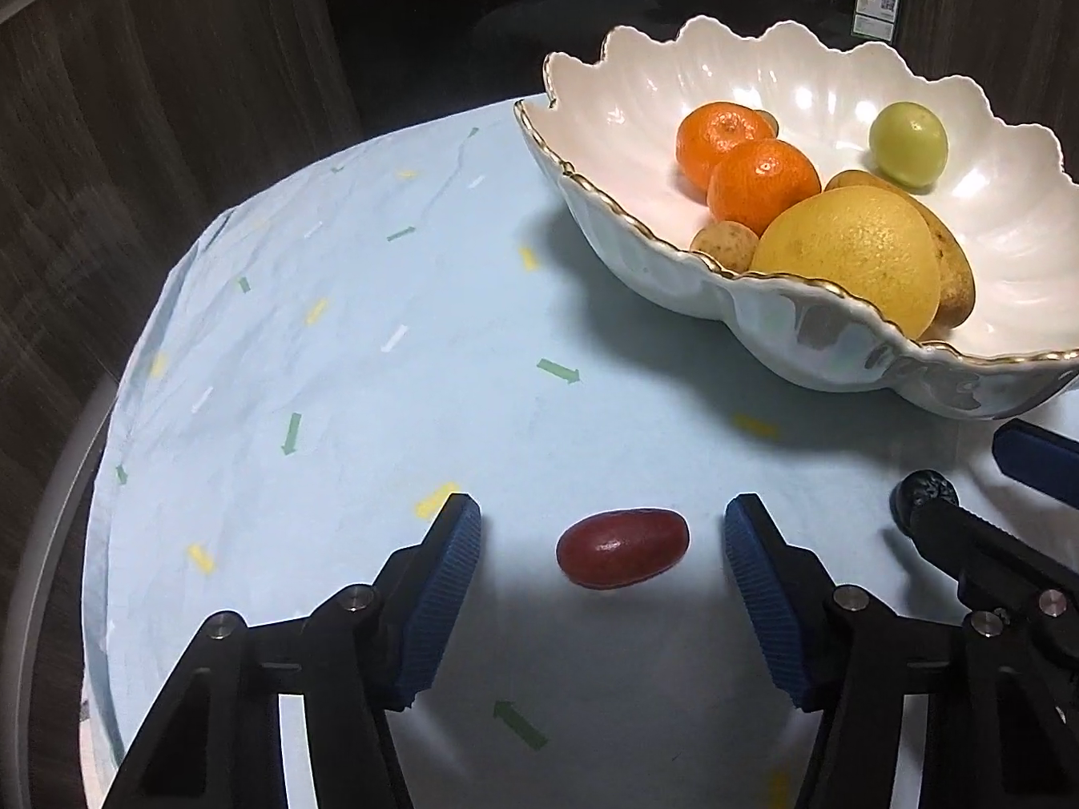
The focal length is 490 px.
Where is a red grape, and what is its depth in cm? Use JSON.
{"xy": [622, 548], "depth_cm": 11.4}
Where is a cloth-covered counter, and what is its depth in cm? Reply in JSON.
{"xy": [328, 313], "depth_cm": 18.5}
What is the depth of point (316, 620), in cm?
6.6
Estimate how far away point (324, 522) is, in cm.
12.9
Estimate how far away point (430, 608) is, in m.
0.083
